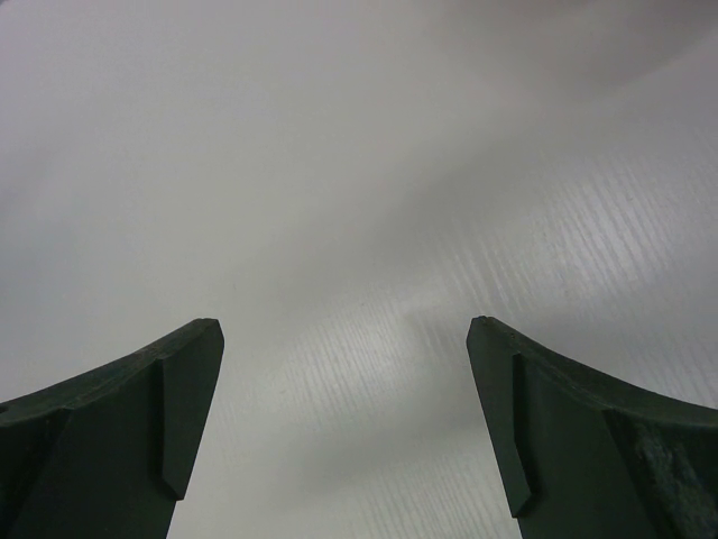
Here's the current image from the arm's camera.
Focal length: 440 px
1. what depth is the counter at pixel <337, 168> at
Use millimeters. No need to be exact. Just the number.
261
2. What's the range from the camera to point <360, 81> (millimeters)? No need to be exact. Just the number.
261
3. Looking at this photo, what's the depth of point <545, 207> (millimeters)? No need to be exact. Just the number.
211
